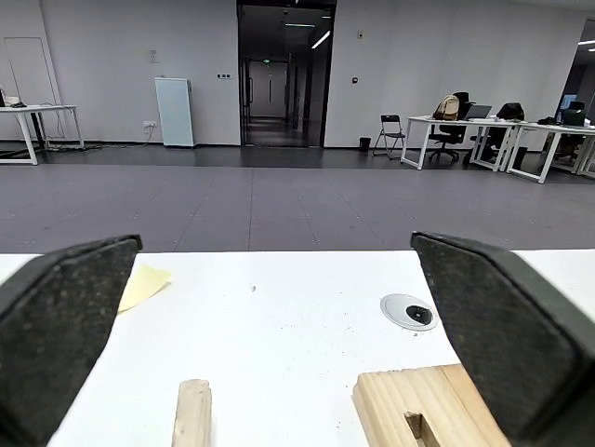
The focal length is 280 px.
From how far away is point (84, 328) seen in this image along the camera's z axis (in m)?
0.069

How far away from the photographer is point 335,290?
0.369 meters

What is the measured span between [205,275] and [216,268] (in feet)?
0.066

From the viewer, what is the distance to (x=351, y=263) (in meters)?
0.435

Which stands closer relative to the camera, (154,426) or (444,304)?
(444,304)

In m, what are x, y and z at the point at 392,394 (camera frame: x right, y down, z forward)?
(0.074, 0.119, 0.206)

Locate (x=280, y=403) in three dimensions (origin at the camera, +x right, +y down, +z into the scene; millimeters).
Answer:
(-9, 137, 225)

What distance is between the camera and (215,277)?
383mm

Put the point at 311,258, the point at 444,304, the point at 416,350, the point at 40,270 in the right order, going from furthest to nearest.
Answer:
the point at 311,258 → the point at 416,350 → the point at 444,304 → the point at 40,270

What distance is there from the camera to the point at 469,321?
0.227 feet

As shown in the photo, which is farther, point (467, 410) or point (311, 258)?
point (311, 258)

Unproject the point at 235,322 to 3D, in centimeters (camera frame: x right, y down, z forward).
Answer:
(-6.2, 9.9, 30.6)

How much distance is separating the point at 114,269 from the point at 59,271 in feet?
0.070

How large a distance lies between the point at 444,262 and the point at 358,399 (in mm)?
186

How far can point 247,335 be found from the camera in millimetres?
291

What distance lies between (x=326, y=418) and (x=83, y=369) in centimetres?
19.8

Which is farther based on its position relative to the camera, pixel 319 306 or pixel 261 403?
pixel 319 306

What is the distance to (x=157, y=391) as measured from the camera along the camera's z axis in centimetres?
22.9

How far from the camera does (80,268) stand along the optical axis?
68 millimetres

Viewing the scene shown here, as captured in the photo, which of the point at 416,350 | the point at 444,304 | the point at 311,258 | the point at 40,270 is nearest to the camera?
the point at 40,270

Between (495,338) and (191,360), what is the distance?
0.259 meters

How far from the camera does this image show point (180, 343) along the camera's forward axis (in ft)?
0.912

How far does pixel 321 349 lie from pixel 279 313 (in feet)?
0.222
